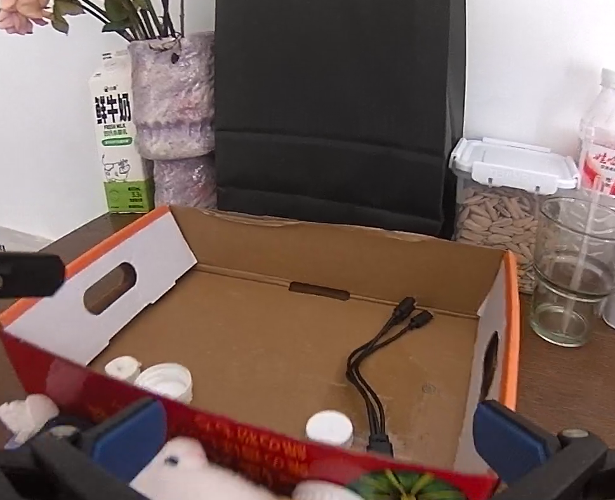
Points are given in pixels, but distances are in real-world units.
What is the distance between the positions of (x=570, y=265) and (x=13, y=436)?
17.37 inches

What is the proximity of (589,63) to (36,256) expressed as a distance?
50.4 cm

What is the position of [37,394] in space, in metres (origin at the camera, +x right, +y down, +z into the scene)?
(-0.197, 0.100, 0.292)

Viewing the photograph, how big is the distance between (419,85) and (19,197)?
3.179 ft

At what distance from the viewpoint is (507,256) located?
34.8cm

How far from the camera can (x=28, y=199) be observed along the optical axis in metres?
0.947

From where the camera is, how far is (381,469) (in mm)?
189

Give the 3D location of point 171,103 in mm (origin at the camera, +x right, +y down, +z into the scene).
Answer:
(-155, -169, 509)

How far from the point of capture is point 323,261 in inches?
16.75

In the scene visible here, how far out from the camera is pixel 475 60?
1.502 feet

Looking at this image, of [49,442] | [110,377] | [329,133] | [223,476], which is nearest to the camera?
[49,442]

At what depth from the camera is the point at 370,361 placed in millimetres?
350

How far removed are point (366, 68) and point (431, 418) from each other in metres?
0.303

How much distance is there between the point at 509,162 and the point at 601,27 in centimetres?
19.6

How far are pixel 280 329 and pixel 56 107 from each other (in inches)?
27.31

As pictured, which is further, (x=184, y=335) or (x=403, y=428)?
(x=184, y=335)

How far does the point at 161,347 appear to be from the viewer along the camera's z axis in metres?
0.370

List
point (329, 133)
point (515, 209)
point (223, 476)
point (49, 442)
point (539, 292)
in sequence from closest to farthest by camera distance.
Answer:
1. point (49, 442)
2. point (223, 476)
3. point (539, 292)
4. point (515, 209)
5. point (329, 133)

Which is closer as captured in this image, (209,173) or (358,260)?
(358,260)

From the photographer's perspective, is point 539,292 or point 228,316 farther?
point 228,316

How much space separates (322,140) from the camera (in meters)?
0.458

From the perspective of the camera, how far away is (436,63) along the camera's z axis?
370 millimetres

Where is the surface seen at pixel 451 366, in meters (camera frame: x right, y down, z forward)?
(0.109, 0.087, 0.337)
